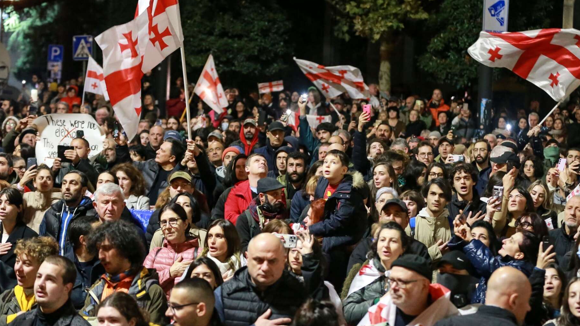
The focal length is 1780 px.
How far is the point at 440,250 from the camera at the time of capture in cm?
1431

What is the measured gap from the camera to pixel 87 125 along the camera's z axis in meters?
24.1

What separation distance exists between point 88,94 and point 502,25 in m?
21.2

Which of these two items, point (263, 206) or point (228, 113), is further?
point (228, 113)

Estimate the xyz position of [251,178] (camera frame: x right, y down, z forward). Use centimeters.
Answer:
(-39, 16, 1826)

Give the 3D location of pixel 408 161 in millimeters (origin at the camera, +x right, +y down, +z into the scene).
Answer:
(1396, -19, 20963)

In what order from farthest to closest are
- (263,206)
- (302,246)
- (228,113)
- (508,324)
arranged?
1. (228,113)
2. (263,206)
3. (302,246)
4. (508,324)

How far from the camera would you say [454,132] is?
1223 inches

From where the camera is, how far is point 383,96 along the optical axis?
139 feet

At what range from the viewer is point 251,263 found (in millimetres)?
10775

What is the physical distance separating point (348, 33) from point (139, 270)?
40.7 m

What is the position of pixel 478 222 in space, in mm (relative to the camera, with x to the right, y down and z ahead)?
(1467, 464, 13887)

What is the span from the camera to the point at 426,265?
10284mm

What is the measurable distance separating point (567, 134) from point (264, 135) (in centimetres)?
763

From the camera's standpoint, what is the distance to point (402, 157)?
20736 millimetres

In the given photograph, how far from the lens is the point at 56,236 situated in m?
16.1

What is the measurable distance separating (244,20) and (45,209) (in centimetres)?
3083

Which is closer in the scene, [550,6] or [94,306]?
[94,306]

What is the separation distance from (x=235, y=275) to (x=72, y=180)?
560 cm

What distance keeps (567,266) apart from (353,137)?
36.2 ft

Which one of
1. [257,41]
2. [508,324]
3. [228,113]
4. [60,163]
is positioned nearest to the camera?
[508,324]

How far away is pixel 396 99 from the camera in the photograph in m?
41.2
